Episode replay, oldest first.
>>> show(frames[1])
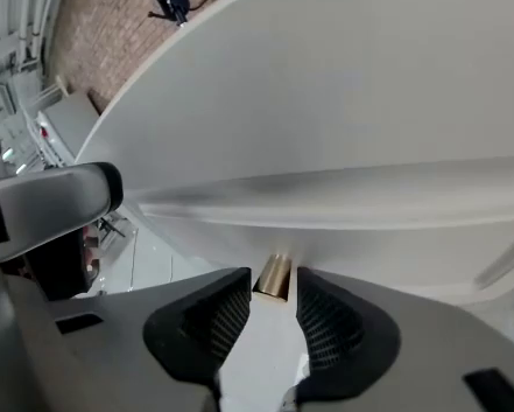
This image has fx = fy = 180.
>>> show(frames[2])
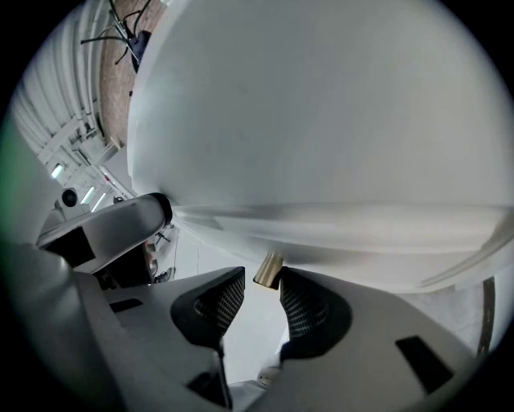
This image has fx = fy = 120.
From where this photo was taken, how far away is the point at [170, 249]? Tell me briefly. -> Around 53.4 inches.
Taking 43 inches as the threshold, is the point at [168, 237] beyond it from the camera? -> Yes
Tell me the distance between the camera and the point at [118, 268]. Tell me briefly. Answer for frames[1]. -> Approximately 48.2 inches.
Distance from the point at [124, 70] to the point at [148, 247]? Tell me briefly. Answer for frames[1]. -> Estimated: 58.0 inches.
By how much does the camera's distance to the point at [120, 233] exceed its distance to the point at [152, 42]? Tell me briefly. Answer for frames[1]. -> That's about 30.5 inches.
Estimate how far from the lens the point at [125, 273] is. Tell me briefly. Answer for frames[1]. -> Its depth is about 45.3 inches.
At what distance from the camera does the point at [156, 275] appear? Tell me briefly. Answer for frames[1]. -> 40.4 inches or so.
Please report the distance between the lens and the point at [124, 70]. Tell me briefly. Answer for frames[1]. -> Maybe 41.0 inches.
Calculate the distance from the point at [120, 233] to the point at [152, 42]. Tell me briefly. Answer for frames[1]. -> Just about 67.2 inches.
